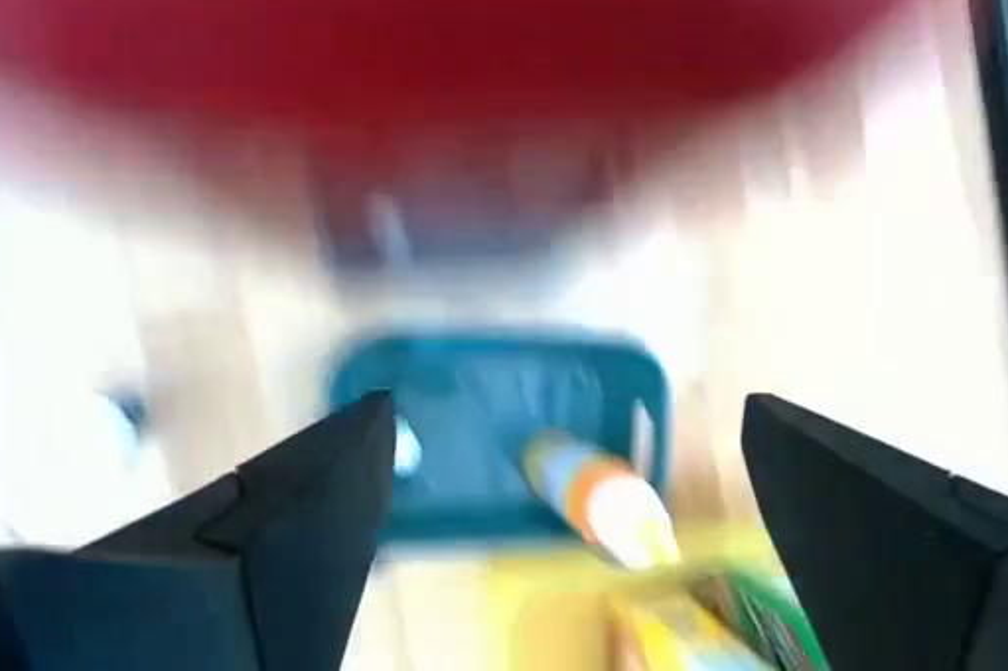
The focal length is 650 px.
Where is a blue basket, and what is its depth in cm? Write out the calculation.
Position in the image: (490, 385)
Opposite edges: (499, 332), (499, 539)
Size in the image = 539 - 332 = 207 px
Physical size ≈ 10.0 cm
Distance = focal length * physical size / size in the image = 650 * 10.0 / 207 = 31.4 cm
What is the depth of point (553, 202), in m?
0.35
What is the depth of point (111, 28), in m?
0.29
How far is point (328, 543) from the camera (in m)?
0.08
